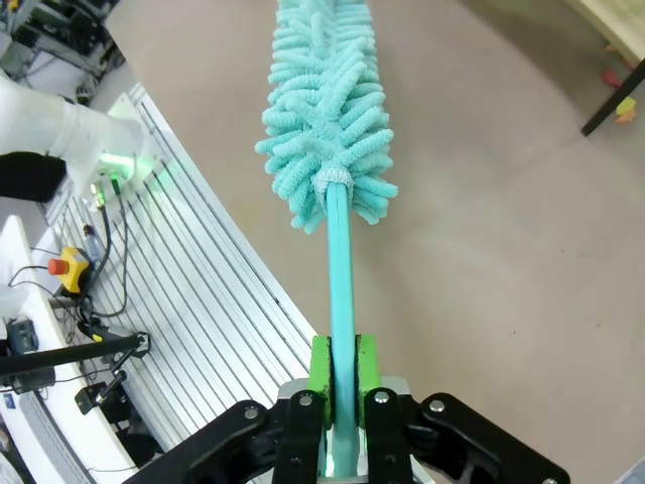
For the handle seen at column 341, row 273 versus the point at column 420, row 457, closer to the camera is the point at column 420, row 457.
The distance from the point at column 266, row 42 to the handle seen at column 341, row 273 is 17.7 inches.
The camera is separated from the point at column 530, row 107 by 13.0 inches.
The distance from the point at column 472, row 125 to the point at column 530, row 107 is 2.9 inches.
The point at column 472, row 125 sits 14.1 inches from the camera.
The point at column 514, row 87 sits 13.2 inches from the camera.
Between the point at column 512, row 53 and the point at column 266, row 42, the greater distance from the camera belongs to the point at column 266, row 42.
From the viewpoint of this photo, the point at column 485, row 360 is 13.8 inches away.
